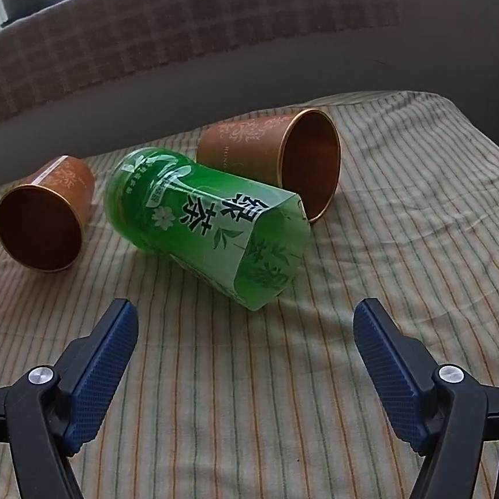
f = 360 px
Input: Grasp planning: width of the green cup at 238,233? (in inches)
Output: 2.1 inches
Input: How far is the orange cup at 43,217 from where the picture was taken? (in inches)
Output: 9.7 inches
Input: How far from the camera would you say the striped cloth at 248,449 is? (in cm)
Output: 12.7 centimeters
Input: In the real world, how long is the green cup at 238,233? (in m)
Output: 0.123 meters
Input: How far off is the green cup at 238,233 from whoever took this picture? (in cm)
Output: 15.7 centimeters
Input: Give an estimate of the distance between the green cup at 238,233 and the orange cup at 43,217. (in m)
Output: 0.179 meters
